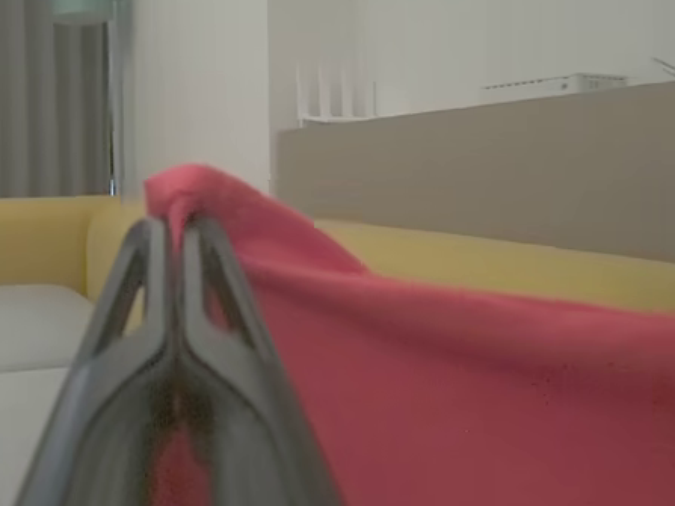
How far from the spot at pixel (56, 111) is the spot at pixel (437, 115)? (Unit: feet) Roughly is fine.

9 ft

